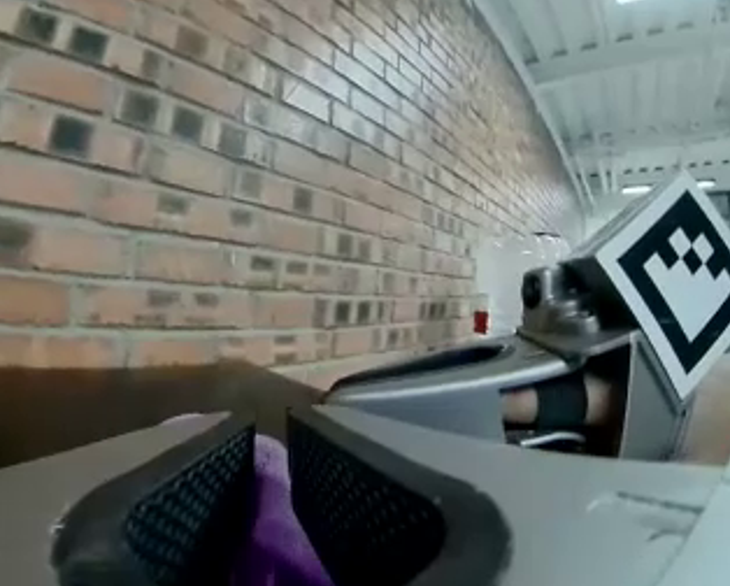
Question: please estimate depth for the surface at (17, 273)
Give it in centimetres. Digits only.
Answer: 24.4

Question: How far is the surface at (31, 52) from me, looking through this camera in centimetres? Digits only.
Answer: 20.4

Question: Between the surface at (52, 429) and the surface at (254, 336), which is nearer the lens?
Answer: surface at (52, 429)

Question: For the log: distance between the surface at (17, 273) and the surface at (36, 226) in centimetres? Digits only.
Answer: 5.4

Question: please estimate depth for the surface at (326, 303)
Give it in centimetres. Digits only.
Answer: 62.5

Question: the surface at (124, 345) or the surface at (36, 226) nearer to camera
Answer: surface at (36, 226)

